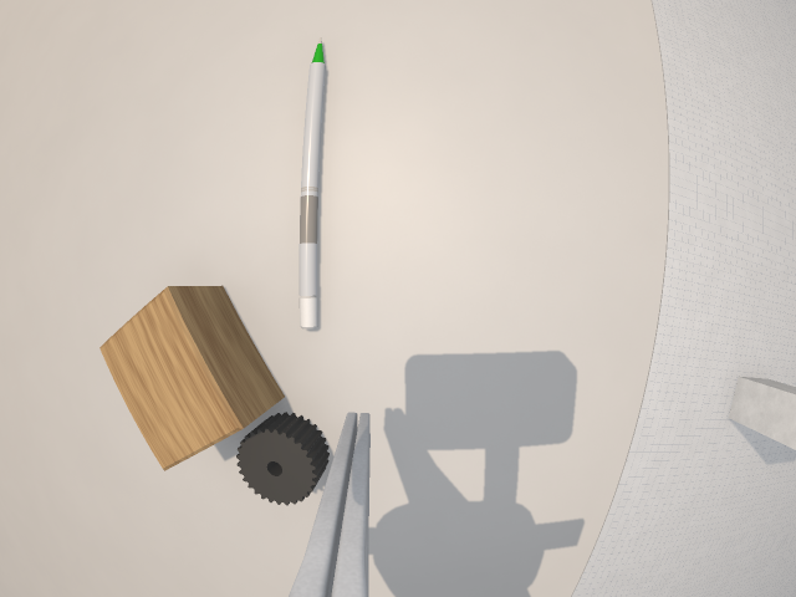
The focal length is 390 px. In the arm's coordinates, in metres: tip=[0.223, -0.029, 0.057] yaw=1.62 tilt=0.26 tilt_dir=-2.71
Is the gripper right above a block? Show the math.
Block: at (189, 372)
Going straight down, the gripper lands at: (377, 388)
Gap right in the picture ~ -0.061 m
Gap up in the picture ~ 0.012 m
Picture right, in the arm's axes = (cos(yaw), sin(yaw)) = (cos(1.62), sin(1.62)) = (-0.049, 0.999)
Picture up, in the arm's axes = (-sin(yaw), cos(yaw)) = (-0.999, -0.049)
Move = gap right * picture right + gap up * picture up = -0.061 * (-0.049, 0.999) + 0.012 * (-0.999, -0.049) = (-0.009, -0.062) m
New position = tip + move = (0.223, -0.029) + (-0.009, -0.062) = (0.214, -0.091) m
Distance to move = sqrt((-0.009)**2 + (-0.062)**2) = 0.063 m
Lined up (within 0.02 m)? 0.063 >= 0.02, so no
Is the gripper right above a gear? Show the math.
Gear: at (287, 449)
Going straight down, the gripper lands at: (377, 388)
Gap right in the picture ~ -0.033 m
Gap up in the picture ~ -0.021 m
Picture right, in the arm's axes = (cos(yaw), sin(yaw)) = (cos(1.62), sin(1.62)) = (-0.049, 0.999)
Picture up, in the arm's axes = (-sin(yaw), cos(yaw)) = (-0.999, -0.049)
Move = gap right * picture right + gap up * picture up = -0.033 * (-0.049, 0.999) + (-0.021) * (-0.999, -0.049) = (0.023, -0.032) m
New position = tip + move = (0.223, -0.029) + (0.023, -0.032) = (0.246, -0.061) m
Distance to move = sqrt(0.023**2 + (-0.032)**2) = 0.039 m
Lined up (within 0.02 m)? 0.039 >= 0.02, so no
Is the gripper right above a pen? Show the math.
Pen: at (311, 192)
Going straight down, the gripper lands at: (377, 388)
Gap right in the picture ~ -0.028 m
Gap up in the picture ~ 0.081 m
Picture right, in the arm's axes = (cos(yaw), sin(yaw)) = (cos(1.62), sin(1.62)) = (-0.049, 0.999)
Picture up, in the arm's axes = (-sin(yaw), cos(yaw)) = (-0.999, -0.049)
Move = gap right * picture right + gap up * picture up = -0.028 * (-0.049, 0.999) + 0.081 * (-0.999, -0.049) = (-0.080, -0.032) m
New position = tip + move = (0.223, -0.029) + (-0.080, -0.032) = (0.143, -0.061) m
Distance to move = sqrt((-0.080)**2 + (-0.032)**2) = 0.086 m
Lined up (within 0.02 m)? 0.086 >= 0.02, so no
